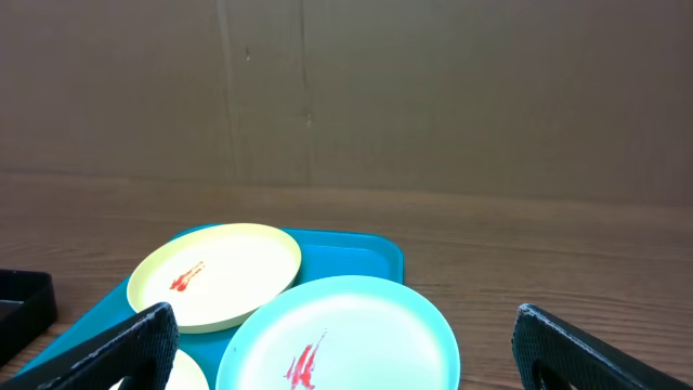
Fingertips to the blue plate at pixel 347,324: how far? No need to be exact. My estimate: 0.25 m.
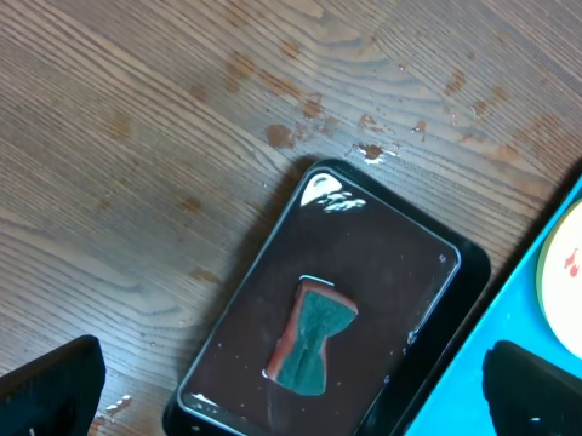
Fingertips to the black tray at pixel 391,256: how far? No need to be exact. My estimate: 0.28 m.
